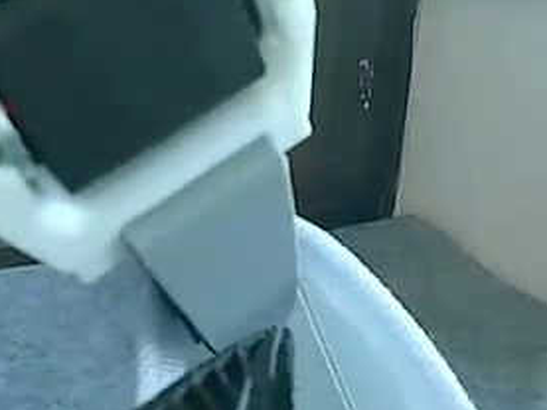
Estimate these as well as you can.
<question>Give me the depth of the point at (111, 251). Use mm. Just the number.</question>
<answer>124</answer>
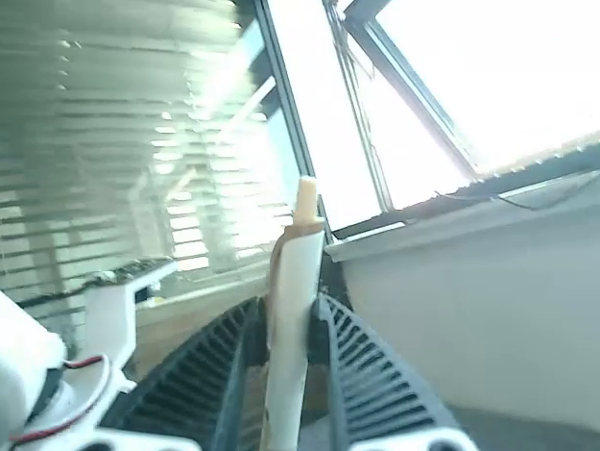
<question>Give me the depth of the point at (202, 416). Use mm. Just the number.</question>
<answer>83</answer>
